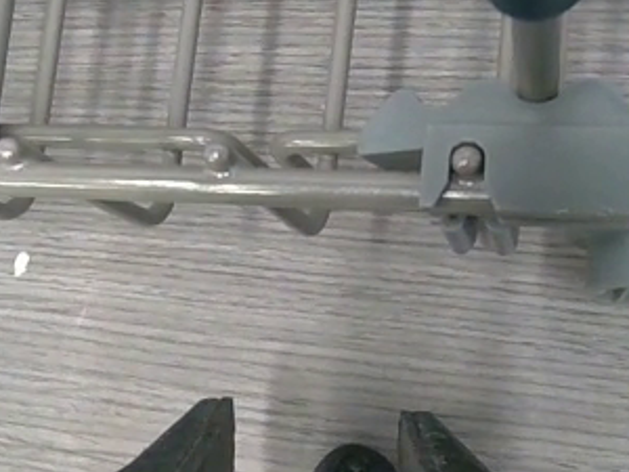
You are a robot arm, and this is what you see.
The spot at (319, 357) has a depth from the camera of 176 millimeters.
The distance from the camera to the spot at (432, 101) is 181 millimeters.
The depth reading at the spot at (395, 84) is 184 millimeters.
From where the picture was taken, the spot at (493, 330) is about 168 millimeters away.
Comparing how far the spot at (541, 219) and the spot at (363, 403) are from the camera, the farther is the spot at (363, 403).
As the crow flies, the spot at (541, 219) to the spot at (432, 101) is 97 millimeters.
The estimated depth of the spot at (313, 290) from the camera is 179 millimeters.
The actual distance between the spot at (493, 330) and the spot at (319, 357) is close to 37 millimeters.
